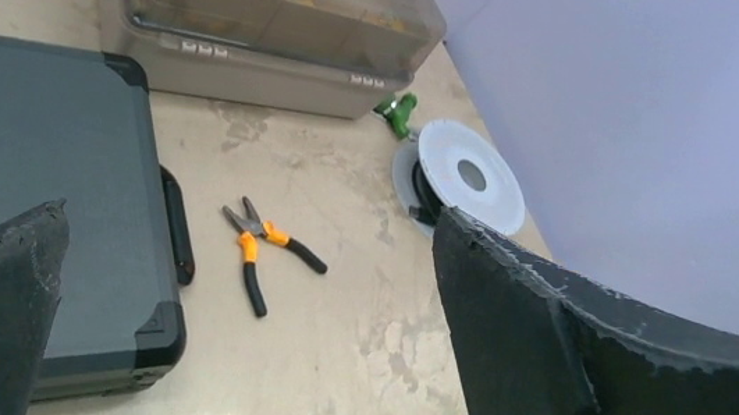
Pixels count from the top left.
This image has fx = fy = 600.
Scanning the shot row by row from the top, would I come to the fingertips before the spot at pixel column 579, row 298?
Yes
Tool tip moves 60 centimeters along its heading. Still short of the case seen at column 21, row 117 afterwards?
No
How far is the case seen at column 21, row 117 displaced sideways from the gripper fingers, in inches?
left: 8.6
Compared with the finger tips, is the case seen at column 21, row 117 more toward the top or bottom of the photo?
Top
